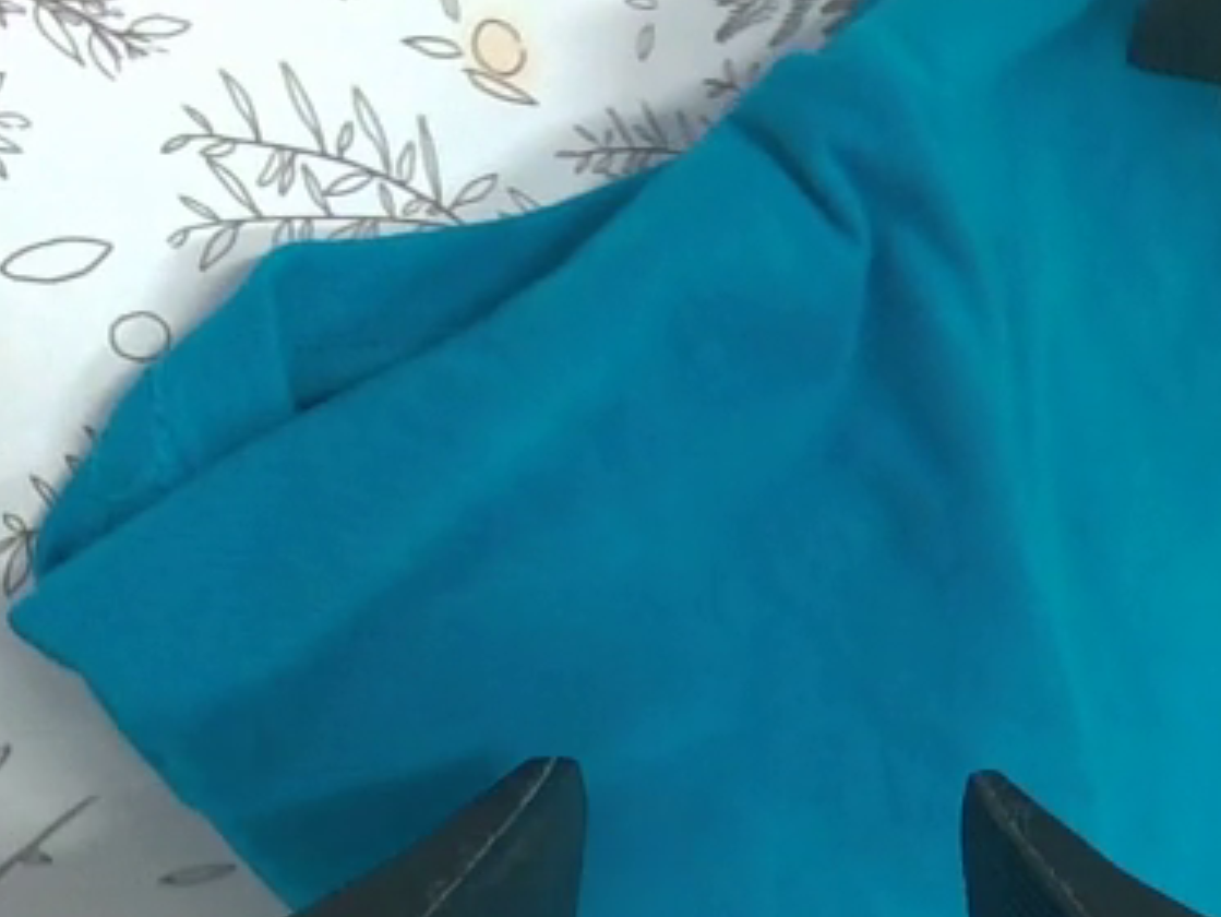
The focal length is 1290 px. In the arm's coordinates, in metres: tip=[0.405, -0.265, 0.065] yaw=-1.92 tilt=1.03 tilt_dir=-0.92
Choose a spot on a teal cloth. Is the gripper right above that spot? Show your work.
Teal cloth: at (823, 469)
Going straight down, the gripper lands at: (603, 758)
Error right in the image: about 0.033 m
Error up in the image: about 0.040 m
Image right, in the arm's axes = (cos(yaw), sin(yaw)) = (cos(-1.92), sin(-1.92)) = (-0.342, -0.940)
Image up, in the arm's axes = (-sin(yaw), cos(yaw)) = (0.940, -0.342)
Move = error right * image right + error up * image up = 0.033 * (-0.342, -0.940) + 0.040 * (0.940, -0.342) = (0.026, -0.045) m
Goal = tip + move = (0.405, -0.265) + (0.026, -0.045) = (0.431, -0.310) m
Distance to move = sqrt(0.026^2 + (-0.045)^2) = 0.052 m
Lined up (within 0.02 m)? 0.052 >= 0.02, so no
